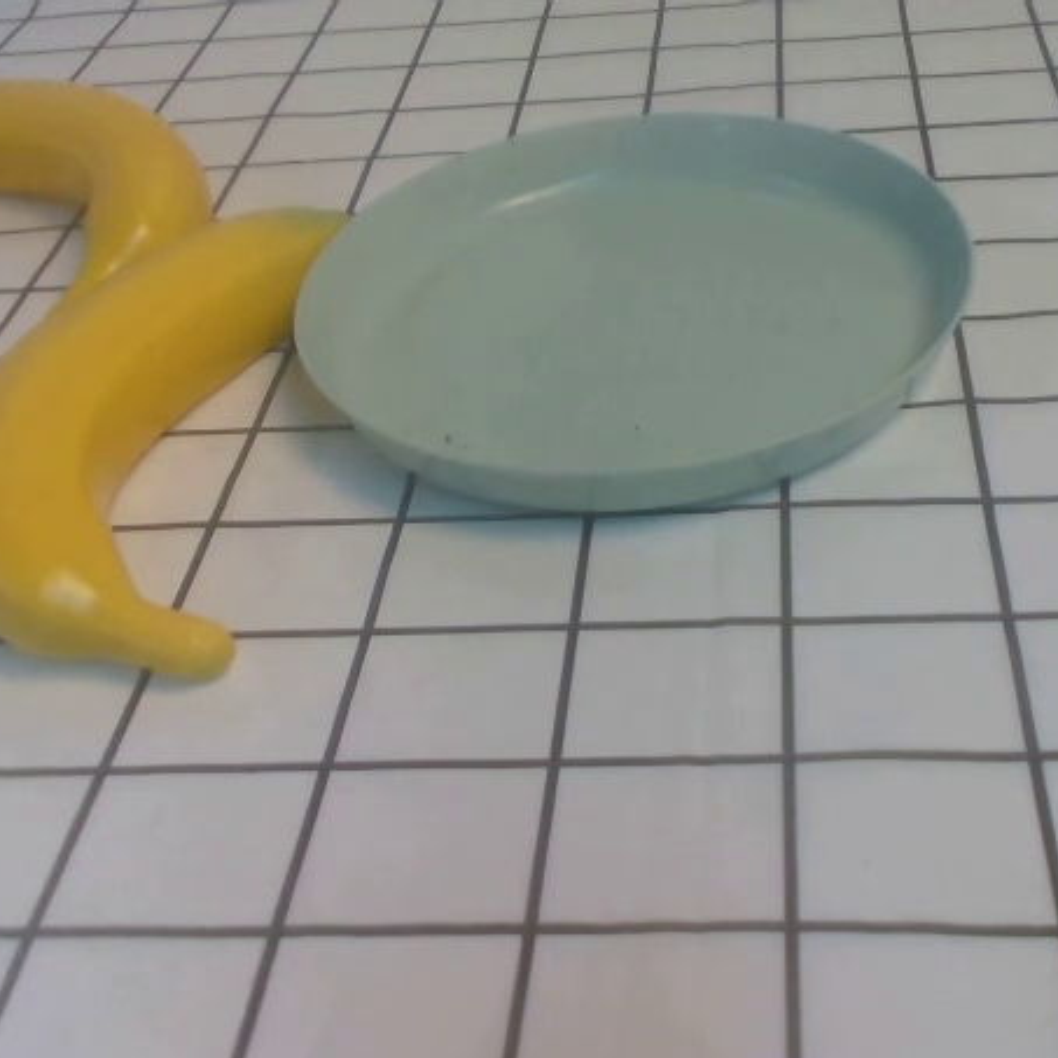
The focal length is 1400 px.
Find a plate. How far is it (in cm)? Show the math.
Location: (629, 314)
Edge pixels: (297, 332), (966, 295)
Size in the image = √((966 - 297)² + (332 - 295)²) = 670 px
True size ≈ 18.1 cm
Depth = focal length × true size / size in the image = 1400 × 18.1 / 670 = 37.8 cm
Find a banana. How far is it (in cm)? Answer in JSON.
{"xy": [61, 419], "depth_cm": 33.3}
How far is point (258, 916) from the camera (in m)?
0.27
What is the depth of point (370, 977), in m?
0.26
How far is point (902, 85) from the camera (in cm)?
51.3
